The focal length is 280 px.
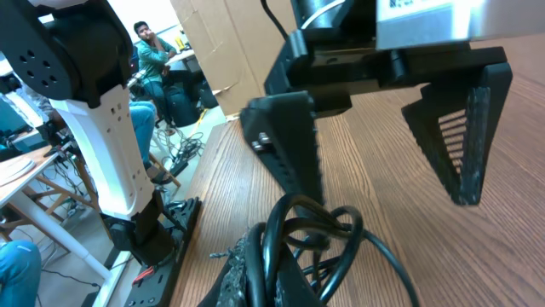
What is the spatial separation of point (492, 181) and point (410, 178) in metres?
0.112

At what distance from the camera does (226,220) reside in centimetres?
56.1

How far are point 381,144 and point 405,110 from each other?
0.398 meters

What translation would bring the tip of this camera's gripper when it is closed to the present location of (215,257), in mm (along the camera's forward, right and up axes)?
(393, -98, -152)

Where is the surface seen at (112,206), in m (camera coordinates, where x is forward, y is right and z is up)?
(0.392, -0.225, -0.078)

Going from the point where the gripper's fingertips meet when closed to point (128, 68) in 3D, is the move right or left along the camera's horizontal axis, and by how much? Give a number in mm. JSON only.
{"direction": "left", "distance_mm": 160}

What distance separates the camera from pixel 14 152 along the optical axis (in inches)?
96.22

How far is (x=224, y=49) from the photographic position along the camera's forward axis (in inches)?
34.17

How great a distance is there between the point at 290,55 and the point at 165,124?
3863 mm

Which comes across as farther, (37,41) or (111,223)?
(111,223)

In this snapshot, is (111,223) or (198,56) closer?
(111,223)

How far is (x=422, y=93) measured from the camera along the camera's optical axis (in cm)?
18.6

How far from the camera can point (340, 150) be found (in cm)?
61.2

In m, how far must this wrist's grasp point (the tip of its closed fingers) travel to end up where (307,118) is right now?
0.059

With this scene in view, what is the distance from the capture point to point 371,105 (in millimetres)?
719

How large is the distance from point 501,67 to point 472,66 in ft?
0.061

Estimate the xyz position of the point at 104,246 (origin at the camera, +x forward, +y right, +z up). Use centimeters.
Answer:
(207.8, -125.8, -71.6)

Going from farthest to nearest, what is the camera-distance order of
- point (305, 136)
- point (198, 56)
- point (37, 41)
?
point (198, 56), point (37, 41), point (305, 136)

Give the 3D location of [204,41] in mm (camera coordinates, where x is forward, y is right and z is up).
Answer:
(857, -204, 345)

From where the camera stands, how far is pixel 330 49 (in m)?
0.130

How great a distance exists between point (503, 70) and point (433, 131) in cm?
5.1

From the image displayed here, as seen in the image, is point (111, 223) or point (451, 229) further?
point (111, 223)

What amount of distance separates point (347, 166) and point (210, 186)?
0.332 meters

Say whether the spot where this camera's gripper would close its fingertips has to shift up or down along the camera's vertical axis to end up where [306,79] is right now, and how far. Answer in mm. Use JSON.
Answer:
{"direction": "up", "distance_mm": 74}

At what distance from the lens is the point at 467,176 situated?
0.161m

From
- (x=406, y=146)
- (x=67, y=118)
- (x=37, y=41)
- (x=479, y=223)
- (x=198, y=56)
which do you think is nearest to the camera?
(x=37, y=41)

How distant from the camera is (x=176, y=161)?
283.0 cm
